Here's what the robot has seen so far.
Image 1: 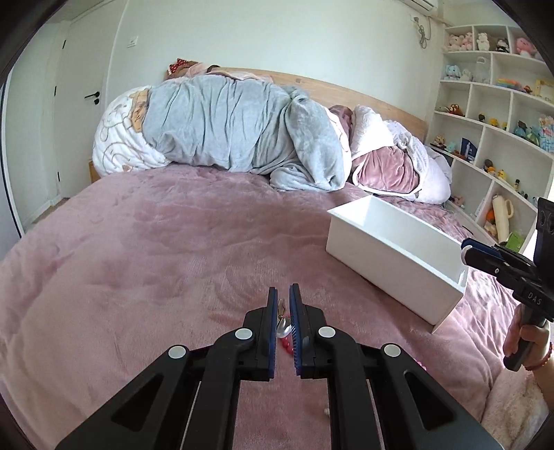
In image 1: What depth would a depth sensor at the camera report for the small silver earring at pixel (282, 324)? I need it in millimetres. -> 116mm.
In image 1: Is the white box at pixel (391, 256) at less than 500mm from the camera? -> Yep.
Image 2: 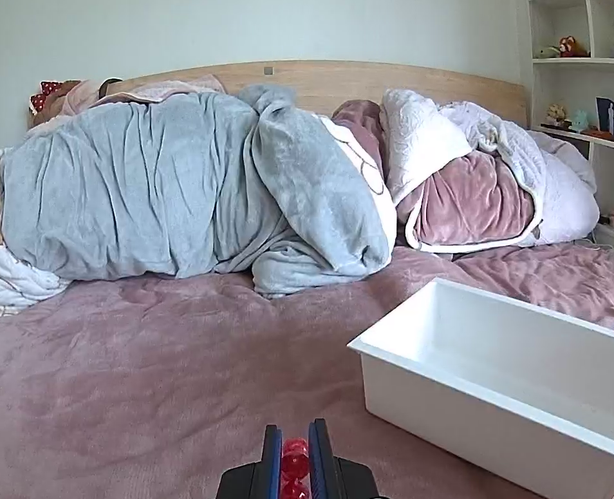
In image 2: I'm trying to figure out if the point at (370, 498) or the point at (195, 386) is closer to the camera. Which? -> The point at (370, 498).
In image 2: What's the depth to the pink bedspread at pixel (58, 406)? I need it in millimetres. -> 436mm.
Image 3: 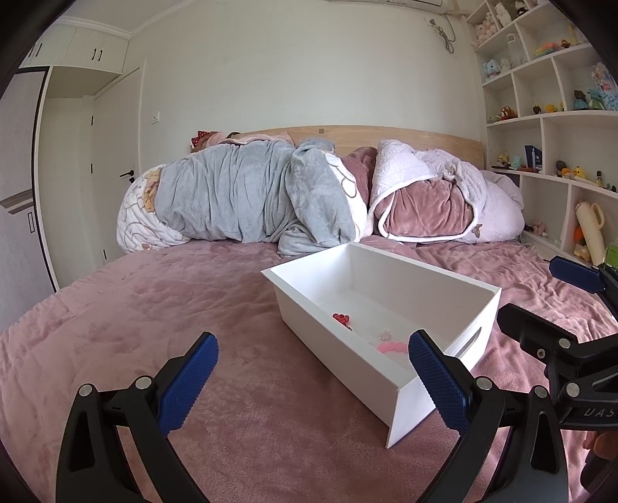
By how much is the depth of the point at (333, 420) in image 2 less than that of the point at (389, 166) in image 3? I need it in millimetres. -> 345mm.
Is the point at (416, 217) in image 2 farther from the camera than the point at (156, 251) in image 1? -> Yep.
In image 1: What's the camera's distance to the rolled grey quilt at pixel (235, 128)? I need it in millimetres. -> 726mm.
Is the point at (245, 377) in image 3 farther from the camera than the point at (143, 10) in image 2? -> Nope.
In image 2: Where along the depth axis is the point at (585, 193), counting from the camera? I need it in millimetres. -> 1041mm.
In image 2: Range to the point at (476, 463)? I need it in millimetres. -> 318mm.
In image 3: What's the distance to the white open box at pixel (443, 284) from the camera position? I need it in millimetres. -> 272mm.
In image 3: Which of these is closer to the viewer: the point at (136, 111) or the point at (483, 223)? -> The point at (483, 223).
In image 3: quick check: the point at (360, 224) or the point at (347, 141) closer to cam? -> The point at (360, 224).
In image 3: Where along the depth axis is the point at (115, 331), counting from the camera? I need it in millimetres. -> 363mm.
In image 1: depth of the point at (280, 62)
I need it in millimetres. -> 1008mm.
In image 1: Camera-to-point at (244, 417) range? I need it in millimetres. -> 170mm.
